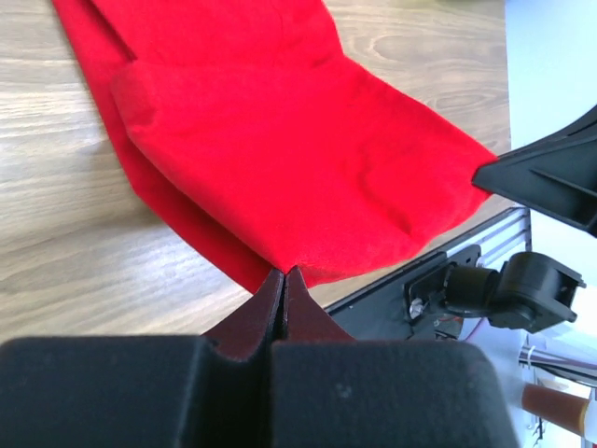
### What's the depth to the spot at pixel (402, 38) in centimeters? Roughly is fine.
43 cm

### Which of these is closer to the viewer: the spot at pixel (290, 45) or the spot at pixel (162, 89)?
the spot at pixel (162, 89)

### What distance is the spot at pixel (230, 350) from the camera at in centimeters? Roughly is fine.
7 cm

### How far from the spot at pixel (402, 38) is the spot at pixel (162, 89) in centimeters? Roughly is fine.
32 cm

